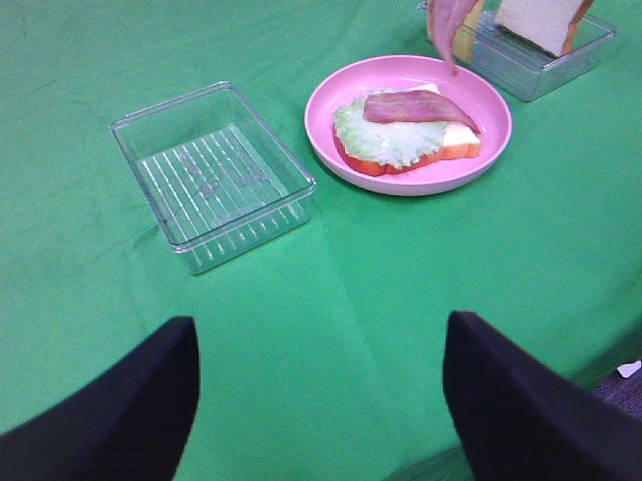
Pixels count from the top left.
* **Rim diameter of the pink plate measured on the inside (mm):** 201
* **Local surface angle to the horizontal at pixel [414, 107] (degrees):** 9
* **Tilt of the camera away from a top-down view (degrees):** 38
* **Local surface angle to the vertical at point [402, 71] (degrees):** 36
